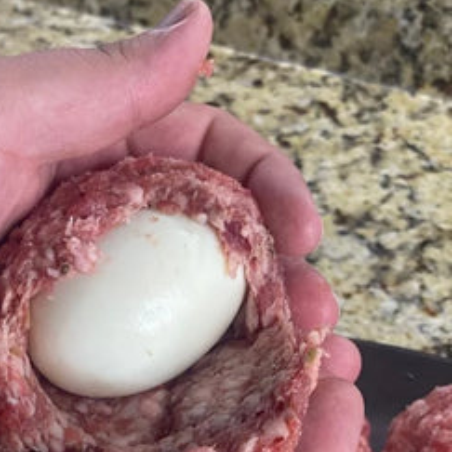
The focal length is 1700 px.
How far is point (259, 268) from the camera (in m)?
0.42
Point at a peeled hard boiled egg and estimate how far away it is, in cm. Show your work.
Pixel: (136, 309)
Edge pixels: (41, 372), (222, 252)
Span in the image = √((222 - 41)² + (372 - 252)²) = 217 px
Physical span ≈ 5.1 cm
Distance from the camera = focal length · physical span / span in the image = 1700 · 5.1 / 217 = 40.0 cm
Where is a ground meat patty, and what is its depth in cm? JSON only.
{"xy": [179, 410], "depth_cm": 41.1}
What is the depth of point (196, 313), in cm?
39.9
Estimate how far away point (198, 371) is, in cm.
42.1
